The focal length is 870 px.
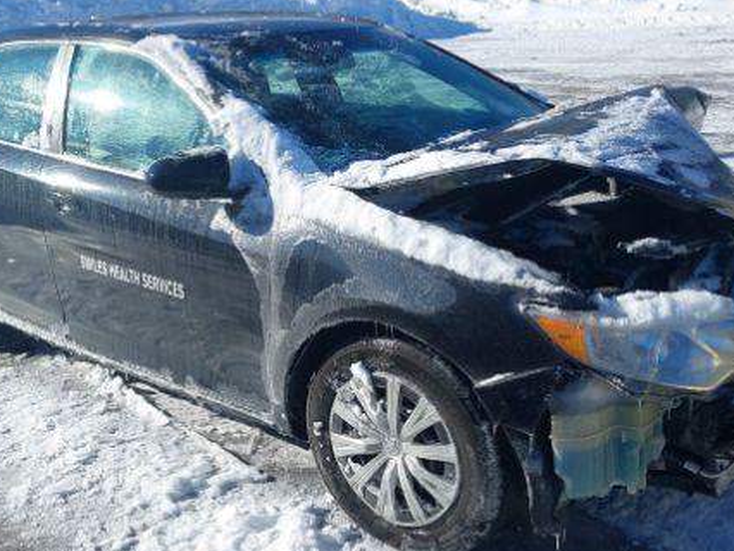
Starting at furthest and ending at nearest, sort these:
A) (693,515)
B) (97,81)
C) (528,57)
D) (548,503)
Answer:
1. (528,57)
2. (97,81)
3. (693,515)
4. (548,503)

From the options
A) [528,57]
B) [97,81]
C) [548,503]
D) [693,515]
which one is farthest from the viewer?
[528,57]

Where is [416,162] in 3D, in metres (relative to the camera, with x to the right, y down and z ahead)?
(0.16, -0.37, 2.87)

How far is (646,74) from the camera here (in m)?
12.1

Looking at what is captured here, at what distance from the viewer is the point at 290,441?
3608 mm

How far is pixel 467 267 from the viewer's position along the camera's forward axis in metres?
2.57

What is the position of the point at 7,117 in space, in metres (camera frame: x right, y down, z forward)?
(-1.69, -0.74, 4.04)

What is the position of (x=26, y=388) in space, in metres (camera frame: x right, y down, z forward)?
(-1.67, 0.55, 4.18)

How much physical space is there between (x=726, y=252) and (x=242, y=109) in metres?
1.79

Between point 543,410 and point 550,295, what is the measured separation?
1.07 ft

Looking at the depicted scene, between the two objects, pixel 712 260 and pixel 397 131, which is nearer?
pixel 712 260

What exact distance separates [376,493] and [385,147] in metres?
1.30

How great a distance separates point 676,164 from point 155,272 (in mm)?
1907

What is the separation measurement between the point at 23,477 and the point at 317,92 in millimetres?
1965

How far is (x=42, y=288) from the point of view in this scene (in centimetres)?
391

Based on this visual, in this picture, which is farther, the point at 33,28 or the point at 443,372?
the point at 33,28

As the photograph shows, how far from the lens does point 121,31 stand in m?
3.68

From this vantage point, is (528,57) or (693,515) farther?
(528,57)

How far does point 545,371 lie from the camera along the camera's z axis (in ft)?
8.03

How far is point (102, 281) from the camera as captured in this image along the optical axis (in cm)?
358

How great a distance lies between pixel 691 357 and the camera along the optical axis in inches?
93.5

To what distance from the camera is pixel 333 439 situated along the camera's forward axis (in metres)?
2.96

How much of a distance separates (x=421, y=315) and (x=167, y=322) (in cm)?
122
